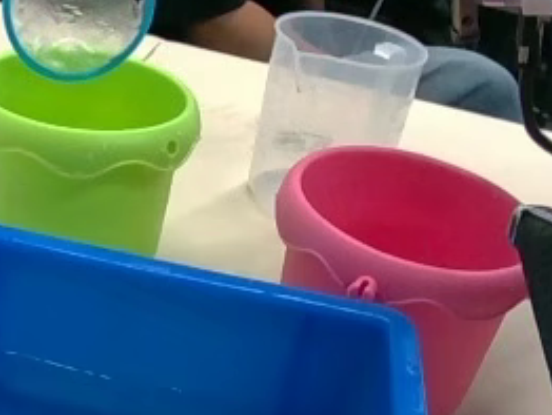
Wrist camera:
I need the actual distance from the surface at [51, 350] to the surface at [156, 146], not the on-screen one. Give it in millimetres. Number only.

94

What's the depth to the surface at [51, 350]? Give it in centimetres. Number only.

31.1

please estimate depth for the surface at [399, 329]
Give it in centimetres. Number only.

28.9

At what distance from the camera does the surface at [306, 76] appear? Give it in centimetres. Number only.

44.1

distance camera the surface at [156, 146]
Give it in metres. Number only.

0.345

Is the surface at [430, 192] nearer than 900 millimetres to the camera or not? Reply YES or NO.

YES

